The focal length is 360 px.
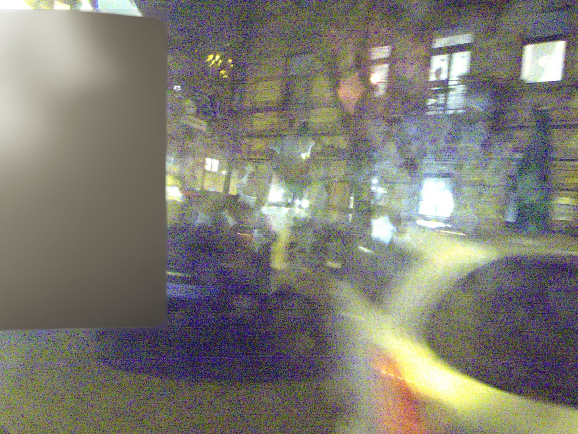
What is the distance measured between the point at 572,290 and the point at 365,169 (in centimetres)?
780

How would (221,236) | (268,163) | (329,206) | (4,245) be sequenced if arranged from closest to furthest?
(221,236) < (4,245) < (329,206) < (268,163)

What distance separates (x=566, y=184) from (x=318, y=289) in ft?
22.9

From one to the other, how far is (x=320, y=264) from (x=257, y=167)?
6943 millimetres

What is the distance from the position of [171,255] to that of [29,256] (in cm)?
242

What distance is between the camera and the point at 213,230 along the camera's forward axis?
324 centimetres

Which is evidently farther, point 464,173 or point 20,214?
point 464,173

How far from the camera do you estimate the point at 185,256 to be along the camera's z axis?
10.3 feet

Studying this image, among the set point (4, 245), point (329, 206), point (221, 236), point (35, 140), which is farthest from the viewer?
point (35, 140)

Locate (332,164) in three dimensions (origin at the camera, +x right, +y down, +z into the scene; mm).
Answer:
(1549, -1780, 12677)

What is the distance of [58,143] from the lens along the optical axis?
30.9 meters

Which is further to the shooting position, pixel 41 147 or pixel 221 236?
pixel 41 147

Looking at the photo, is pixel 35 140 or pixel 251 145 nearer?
pixel 251 145

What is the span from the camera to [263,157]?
14.3m

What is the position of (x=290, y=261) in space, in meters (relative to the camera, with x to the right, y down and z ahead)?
(0.04, 1.06, 8.86)

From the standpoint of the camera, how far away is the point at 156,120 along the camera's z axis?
962cm

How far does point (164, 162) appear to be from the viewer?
1049cm

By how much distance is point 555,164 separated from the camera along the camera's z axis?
9181mm

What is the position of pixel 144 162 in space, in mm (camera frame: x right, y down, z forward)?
(-4213, -1525, 10515)

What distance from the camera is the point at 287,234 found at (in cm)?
868

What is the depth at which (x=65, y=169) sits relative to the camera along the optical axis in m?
31.2

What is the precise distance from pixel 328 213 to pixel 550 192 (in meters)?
6.57

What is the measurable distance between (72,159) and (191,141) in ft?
89.3
